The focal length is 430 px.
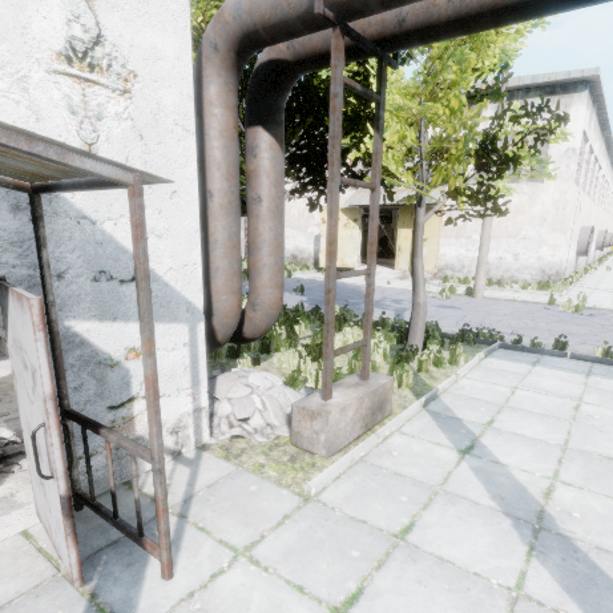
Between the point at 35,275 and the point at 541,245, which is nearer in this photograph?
the point at 35,275

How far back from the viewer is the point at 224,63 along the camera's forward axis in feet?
18.3

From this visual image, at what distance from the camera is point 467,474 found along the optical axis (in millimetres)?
4775

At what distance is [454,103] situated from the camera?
7.39 m

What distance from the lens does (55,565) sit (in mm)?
3355

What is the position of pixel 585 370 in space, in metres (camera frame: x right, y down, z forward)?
(5.91, 1.38, 8.77)

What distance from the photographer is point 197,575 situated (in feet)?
10.7

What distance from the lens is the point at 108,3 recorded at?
13.3ft

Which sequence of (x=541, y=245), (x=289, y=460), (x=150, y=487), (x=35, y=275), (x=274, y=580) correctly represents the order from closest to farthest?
(x=274, y=580)
(x=35, y=275)
(x=150, y=487)
(x=289, y=460)
(x=541, y=245)

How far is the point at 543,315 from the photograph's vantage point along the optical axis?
1493 cm

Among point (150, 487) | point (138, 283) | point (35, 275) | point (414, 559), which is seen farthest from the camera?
point (150, 487)

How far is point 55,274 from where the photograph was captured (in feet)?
12.6

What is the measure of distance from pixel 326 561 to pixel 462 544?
1258 millimetres

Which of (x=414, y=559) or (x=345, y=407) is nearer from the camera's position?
(x=414, y=559)

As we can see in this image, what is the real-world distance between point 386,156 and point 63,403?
6.74 metres

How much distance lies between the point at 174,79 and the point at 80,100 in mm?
1082

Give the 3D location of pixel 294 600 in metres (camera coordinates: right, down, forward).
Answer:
(-0.09, 2.24, 3.02)

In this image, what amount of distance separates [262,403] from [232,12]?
4.82 m

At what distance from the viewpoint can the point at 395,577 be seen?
324 centimetres

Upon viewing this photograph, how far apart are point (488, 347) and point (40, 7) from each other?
9561 mm

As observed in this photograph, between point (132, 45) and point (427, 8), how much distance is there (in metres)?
3.06

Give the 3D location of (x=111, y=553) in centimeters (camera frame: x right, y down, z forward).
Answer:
(-167, 213, 349)

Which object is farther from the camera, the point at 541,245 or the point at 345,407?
the point at 541,245
